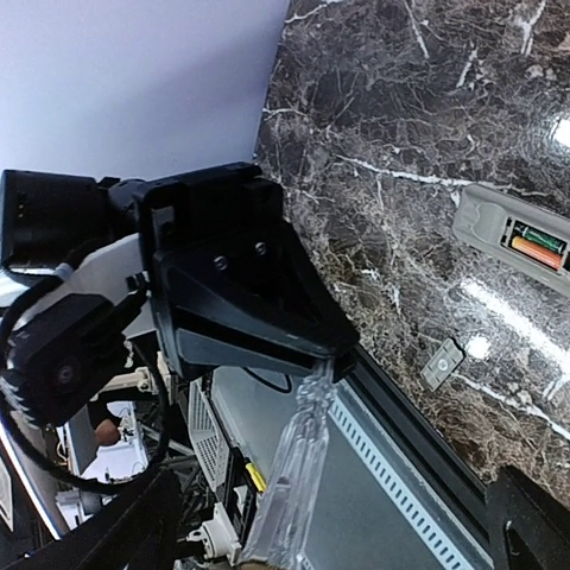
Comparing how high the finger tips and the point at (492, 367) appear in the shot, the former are lower.
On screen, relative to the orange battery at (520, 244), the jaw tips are lower.
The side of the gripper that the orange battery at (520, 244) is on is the right.
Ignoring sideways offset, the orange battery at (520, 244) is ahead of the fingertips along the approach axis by 19.8cm.
